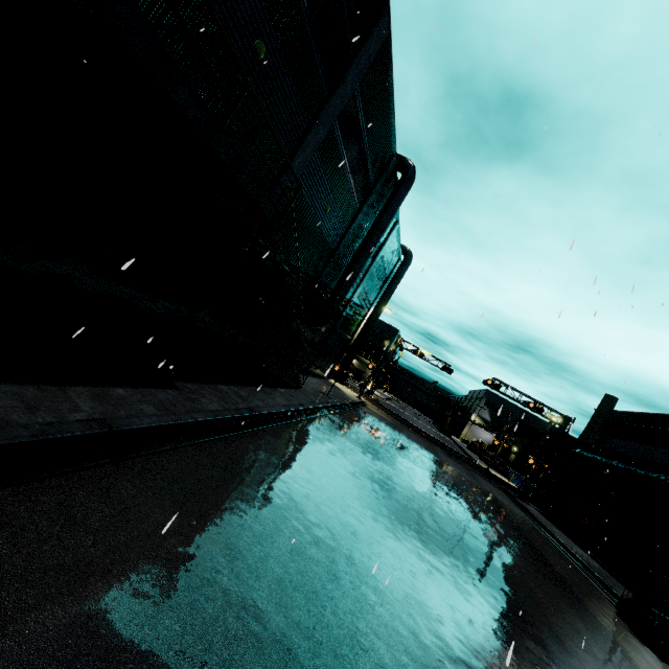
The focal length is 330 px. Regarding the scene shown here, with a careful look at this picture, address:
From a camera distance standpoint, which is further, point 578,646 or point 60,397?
point 578,646

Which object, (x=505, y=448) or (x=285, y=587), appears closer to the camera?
(x=285, y=587)

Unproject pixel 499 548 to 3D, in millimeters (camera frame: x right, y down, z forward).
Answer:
(5937, 7709, 12062)

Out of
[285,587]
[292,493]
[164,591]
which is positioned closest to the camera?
[164,591]

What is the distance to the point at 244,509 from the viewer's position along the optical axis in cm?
554

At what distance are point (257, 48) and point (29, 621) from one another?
11741mm

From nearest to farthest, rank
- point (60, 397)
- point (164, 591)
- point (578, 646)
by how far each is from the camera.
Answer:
point (164, 591) → point (60, 397) → point (578, 646)

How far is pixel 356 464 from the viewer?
1187 cm

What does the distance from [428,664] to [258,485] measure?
374 cm

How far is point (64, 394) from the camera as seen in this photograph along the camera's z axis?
522cm

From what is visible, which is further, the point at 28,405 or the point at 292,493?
the point at 292,493

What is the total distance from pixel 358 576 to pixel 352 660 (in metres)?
1.65

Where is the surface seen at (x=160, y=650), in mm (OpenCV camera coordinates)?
(-1511, 2745, 2904)

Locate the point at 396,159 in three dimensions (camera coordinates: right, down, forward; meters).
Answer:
(3.84, -10.82, 20.67)

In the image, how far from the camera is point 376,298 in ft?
116

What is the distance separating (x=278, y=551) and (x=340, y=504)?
3.11 m

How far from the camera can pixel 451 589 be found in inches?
276

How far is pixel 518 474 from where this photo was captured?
48031mm

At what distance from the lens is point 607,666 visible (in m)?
7.80

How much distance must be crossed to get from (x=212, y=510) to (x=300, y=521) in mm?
1838

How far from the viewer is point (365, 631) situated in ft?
14.7

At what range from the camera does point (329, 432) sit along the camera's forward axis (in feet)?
46.5

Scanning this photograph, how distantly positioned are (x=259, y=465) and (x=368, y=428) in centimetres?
1468
